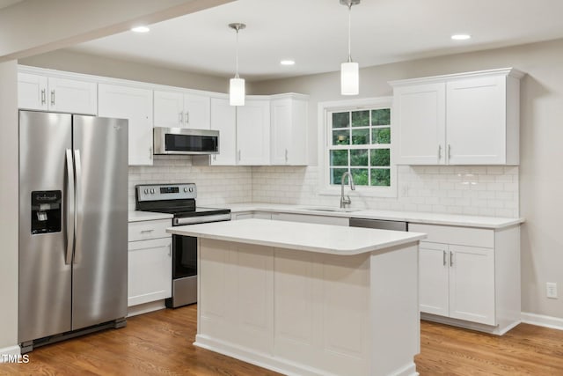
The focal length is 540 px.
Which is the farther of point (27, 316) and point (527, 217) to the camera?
point (527, 217)

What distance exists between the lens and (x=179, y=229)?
393cm

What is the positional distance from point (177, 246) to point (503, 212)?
300 cm

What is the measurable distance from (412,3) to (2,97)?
286cm

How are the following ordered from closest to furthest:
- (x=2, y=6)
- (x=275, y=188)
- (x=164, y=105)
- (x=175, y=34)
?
(x=2, y=6)
(x=175, y=34)
(x=164, y=105)
(x=275, y=188)

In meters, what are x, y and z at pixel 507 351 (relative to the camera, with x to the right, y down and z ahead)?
(1.65, 1.19, 3.97)

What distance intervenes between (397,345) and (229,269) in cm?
125

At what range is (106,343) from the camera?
13.6 feet

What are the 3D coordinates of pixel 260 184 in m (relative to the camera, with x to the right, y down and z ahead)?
(-0.26, -0.04, 6.72)

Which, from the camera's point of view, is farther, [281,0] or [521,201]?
[521,201]

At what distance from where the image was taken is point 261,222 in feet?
14.1

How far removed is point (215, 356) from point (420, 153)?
2583 millimetres

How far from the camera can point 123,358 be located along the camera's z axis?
12.5 feet

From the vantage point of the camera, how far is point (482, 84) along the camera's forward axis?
4.63 metres

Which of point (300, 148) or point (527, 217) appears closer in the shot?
point (527, 217)

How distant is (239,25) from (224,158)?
7.04 feet

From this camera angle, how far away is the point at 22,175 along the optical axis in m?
3.86

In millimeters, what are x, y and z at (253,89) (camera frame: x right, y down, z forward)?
(-341, -1212, 6691)

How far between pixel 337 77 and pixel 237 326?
3194 millimetres

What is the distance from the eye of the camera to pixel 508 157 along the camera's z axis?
4.55 metres

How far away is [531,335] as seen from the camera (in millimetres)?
4371

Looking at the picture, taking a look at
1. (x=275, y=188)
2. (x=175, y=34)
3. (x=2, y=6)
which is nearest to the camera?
(x=2, y=6)

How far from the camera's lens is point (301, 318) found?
3.43m
